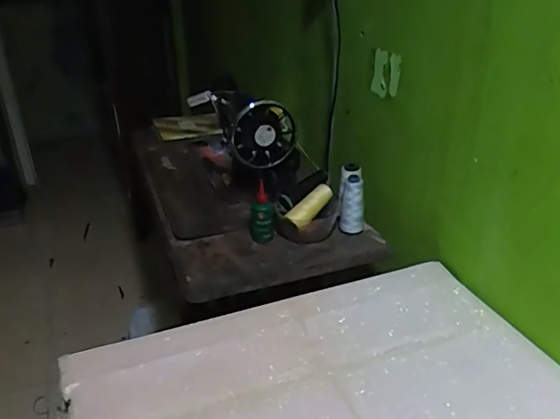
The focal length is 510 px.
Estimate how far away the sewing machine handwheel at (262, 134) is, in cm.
101.3
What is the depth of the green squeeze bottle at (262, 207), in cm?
96.1
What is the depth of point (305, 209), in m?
0.958
